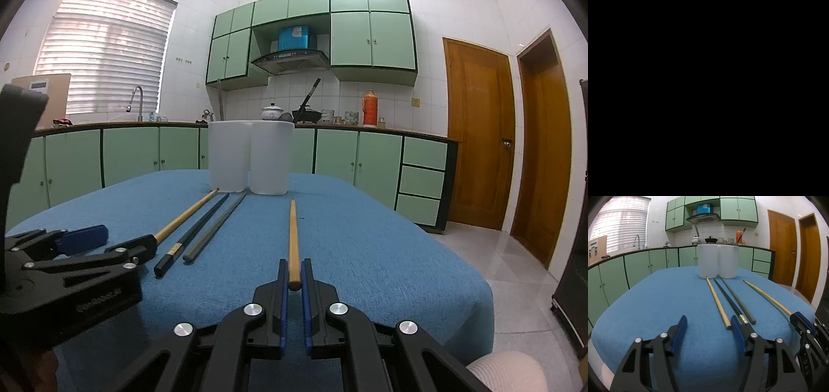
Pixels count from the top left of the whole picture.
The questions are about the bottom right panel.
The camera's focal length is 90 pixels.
**Tell me if the surface at (736, 263) is nearer to the camera than 20 centimeters.**
no

**Is the light wooden chopstick located at (767, 297) in excess of 10 centimeters from the lens?**
yes

**Find the depth of the blue-covered table located at (672, 301). Use centimetres. Just the number.**
18.3

**For my depth test, please say which of the surface at (641, 302) and the surface at (788, 295) is the farther object.**
surface at (788, 295)

**What's the z-distance of the surface at (775, 236) from the camera in centimetres? Just the number.**
152.9

**How far does the camera sit from the surface at (676, 333) in centimetres? Just the number.**
7.9

